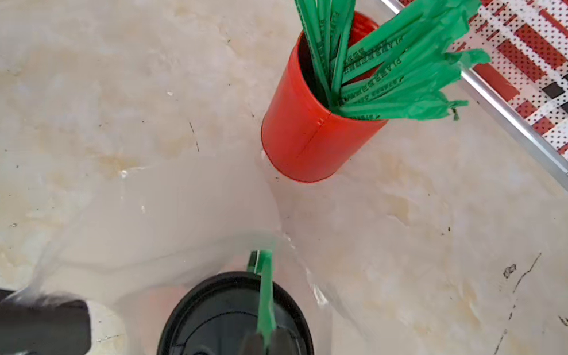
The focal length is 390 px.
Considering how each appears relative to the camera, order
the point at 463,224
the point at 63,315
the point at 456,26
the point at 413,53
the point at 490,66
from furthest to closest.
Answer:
the point at 490,66, the point at 463,224, the point at 413,53, the point at 456,26, the point at 63,315

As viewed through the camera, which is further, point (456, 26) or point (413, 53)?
point (413, 53)

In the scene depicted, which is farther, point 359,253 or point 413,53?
point 359,253

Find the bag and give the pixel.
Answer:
(178,210)

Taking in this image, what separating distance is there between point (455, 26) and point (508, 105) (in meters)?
0.349

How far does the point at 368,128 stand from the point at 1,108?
0.378 metres

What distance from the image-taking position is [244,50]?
481mm

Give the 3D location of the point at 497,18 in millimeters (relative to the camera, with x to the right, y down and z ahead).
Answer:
(279, -198, 516)

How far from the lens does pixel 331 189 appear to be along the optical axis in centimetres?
45.6

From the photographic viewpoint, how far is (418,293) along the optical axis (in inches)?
17.55

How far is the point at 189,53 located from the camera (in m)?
0.460

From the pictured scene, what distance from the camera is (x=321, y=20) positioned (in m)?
0.321

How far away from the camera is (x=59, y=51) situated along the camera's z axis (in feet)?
1.375

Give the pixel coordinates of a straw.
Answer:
(264, 289)

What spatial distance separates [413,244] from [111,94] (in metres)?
0.380

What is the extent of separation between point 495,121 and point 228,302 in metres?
0.469

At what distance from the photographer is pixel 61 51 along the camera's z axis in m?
0.420

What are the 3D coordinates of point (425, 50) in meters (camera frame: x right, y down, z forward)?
(0.111, -0.094, 0.308)

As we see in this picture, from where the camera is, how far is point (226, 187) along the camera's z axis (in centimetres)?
42.6
